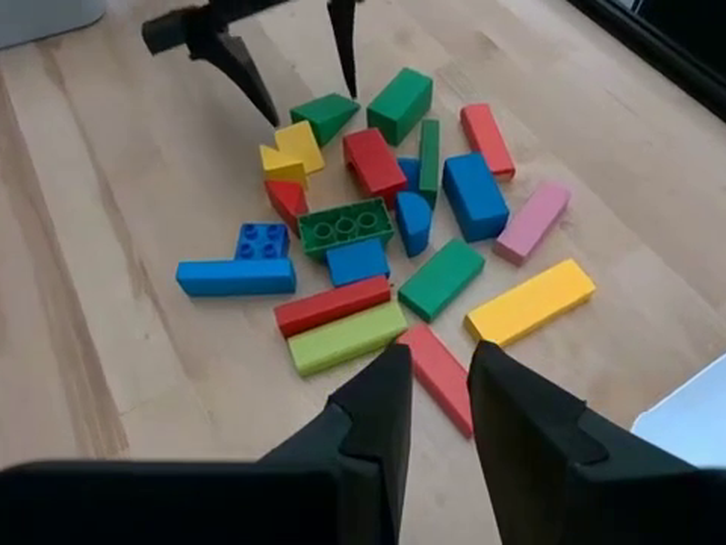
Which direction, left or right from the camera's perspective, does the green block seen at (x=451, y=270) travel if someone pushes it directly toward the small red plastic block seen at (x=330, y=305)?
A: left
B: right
A
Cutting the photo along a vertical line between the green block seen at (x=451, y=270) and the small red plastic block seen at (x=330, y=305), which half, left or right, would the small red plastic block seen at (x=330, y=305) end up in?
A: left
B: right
A
